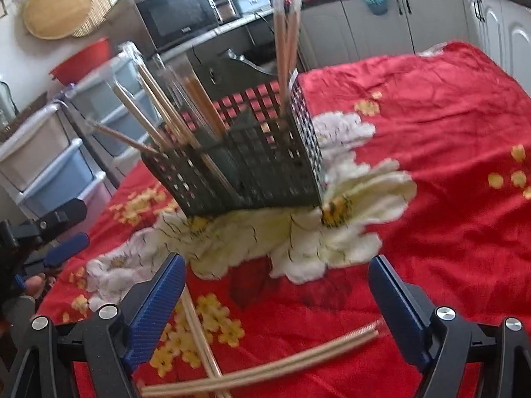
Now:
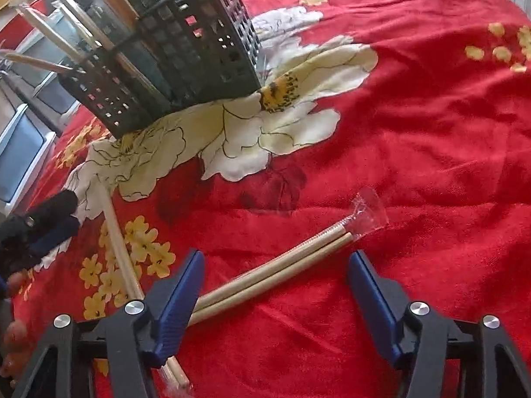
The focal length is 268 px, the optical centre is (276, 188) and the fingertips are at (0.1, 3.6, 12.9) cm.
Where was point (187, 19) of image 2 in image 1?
[267, 138]
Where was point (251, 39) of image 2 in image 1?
[316, 157]
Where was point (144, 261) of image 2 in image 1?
[216, 331]
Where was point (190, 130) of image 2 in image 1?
[261, 232]
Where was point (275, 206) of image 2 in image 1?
[327, 306]
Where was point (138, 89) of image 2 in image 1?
[217, 185]
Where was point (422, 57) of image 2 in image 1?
[450, 190]
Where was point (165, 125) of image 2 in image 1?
[238, 220]
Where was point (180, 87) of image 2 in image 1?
[254, 191]
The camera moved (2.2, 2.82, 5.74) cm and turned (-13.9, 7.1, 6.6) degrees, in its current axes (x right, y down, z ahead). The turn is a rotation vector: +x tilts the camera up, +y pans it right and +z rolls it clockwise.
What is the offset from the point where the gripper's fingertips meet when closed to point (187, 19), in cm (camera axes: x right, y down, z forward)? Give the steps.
Same point in image 1: (267, 138)
Lens distortion: too large to triangulate
Depth ≈ 15.7 cm
Right of the camera ≈ -6.5 cm
Down from the camera ≈ -12.3 cm
From the fingertips = (right, down, depth) - fingertips = (-6.5, -12.3, 15.7) - (0.1, 3.6, 12.9) = (-6.6, -15.9, 2.8) cm
Between the fingers? no
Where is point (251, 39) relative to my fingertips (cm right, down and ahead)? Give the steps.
Same point in image 1: (316, 157)
Lens distortion: too large to triangulate
Depth ≈ 20.5 cm
Right of the camera ≈ -2.2 cm
Down from the camera ≈ -12.9 cm
From the fingertips = (right, down, depth) - fingertips = (-2.2, -12.9, 20.5) - (0.1, 3.6, 12.9) = (-2.3, -16.5, 7.6) cm
Between the fingers? no
